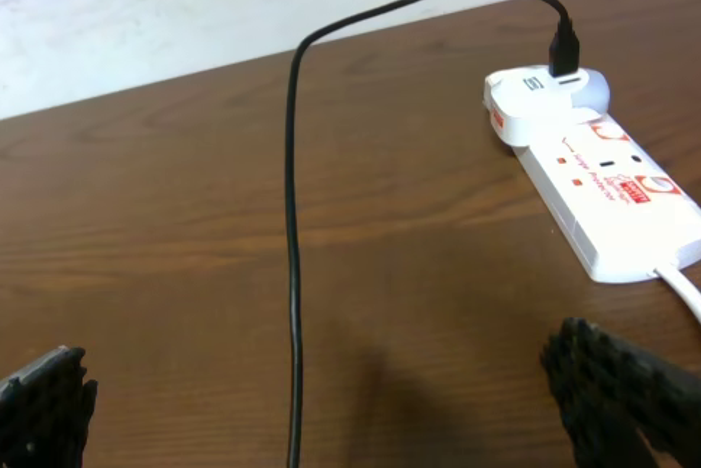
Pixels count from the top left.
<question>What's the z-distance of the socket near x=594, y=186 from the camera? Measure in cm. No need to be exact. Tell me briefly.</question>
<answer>Close to 27 cm.</answer>
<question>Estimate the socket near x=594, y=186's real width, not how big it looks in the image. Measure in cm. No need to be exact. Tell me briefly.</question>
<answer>7 cm</answer>
